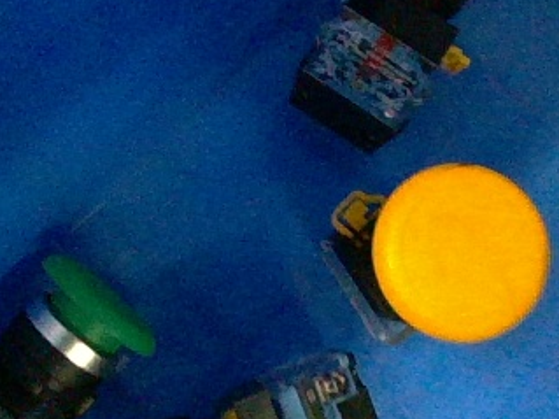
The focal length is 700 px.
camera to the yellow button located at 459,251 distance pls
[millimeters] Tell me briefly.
The distance between the lens and the yellow button located at 459,251 is 143 mm.
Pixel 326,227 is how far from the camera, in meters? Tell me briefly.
Pixel 326,227 appears at a camera distance of 0.219 m.
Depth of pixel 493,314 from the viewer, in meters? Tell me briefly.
The camera sees pixel 493,314 at a depth of 0.142 m.
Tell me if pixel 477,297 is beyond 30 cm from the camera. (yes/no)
no
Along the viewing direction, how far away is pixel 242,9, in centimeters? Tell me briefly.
The camera sees pixel 242,9 at a depth of 22.1 cm.
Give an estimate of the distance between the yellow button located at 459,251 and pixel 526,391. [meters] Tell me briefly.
The real-world distance between the yellow button located at 459,251 and pixel 526,391 is approximately 0.099 m.
